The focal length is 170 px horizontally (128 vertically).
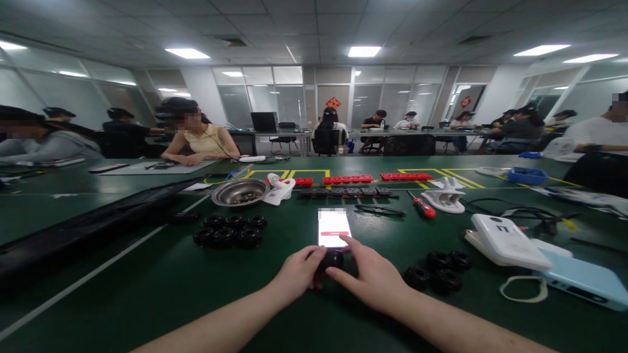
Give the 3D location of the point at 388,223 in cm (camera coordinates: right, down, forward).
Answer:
(19.5, 16.4, 42.6)

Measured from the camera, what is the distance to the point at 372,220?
0.446 m

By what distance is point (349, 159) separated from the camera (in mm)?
4298

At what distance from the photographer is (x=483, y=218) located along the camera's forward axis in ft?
1.143

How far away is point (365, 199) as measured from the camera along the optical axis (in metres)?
0.556

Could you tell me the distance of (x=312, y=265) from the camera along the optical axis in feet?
0.783

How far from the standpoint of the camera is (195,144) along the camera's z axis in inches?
52.96

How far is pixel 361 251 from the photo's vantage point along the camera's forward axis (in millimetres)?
248

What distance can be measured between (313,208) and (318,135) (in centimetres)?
223.5

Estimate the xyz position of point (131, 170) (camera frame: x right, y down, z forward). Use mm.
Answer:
(-938, -39, 955)

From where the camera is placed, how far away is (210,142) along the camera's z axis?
4.338 ft

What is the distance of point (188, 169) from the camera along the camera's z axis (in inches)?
38.33

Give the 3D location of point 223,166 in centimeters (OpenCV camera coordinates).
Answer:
(-55.7, -8.2, 111.2)

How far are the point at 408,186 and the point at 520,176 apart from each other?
472mm
